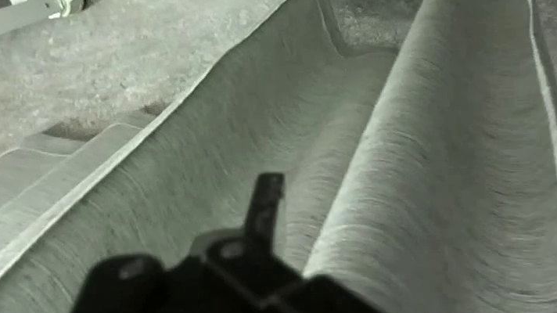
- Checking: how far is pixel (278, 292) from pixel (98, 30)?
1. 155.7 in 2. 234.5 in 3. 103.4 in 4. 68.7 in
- 4
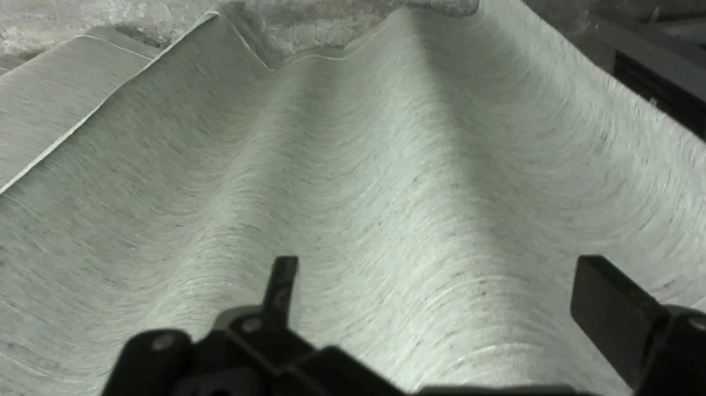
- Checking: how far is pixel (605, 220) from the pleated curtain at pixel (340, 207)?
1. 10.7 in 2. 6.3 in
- 1
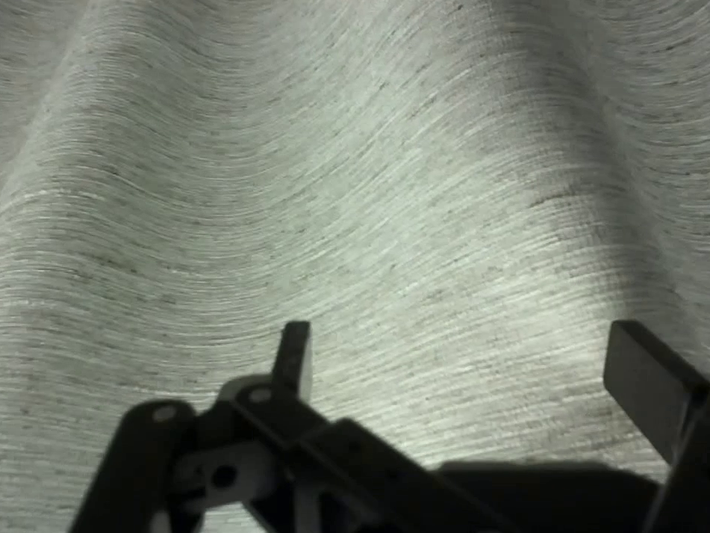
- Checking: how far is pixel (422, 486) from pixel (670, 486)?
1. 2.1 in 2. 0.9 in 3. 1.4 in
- 3
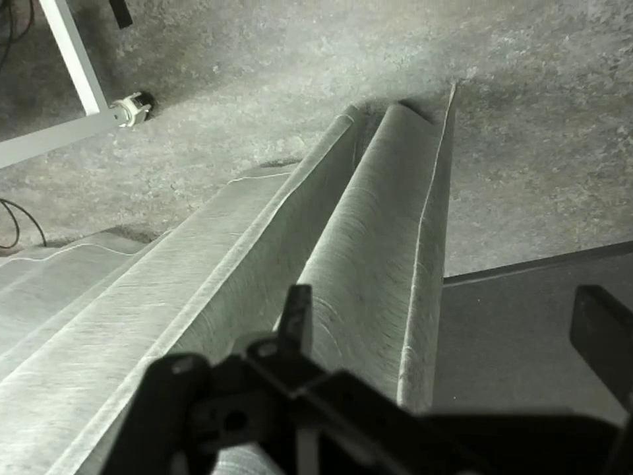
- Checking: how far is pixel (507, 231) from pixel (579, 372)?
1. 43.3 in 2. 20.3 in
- 2
